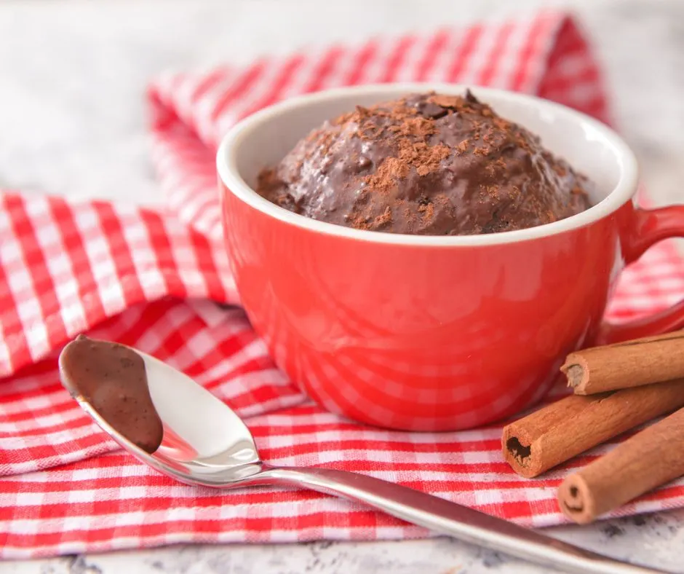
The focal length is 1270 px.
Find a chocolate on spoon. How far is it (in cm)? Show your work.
Pixel: (113, 387)
Opposite edges: (73, 341), (160, 443)
Size in pixels = sqrt((160 - 73)**2 + (443 - 341)**2) = 134 px
Physical size ~ 2.9 cm
Depth = focal length * physical size / size in pixels = 1270 * 2.9 / 134 = 27.5 cm
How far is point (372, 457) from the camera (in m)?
0.26
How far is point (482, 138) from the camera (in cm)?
27.0
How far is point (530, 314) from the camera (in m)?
0.26
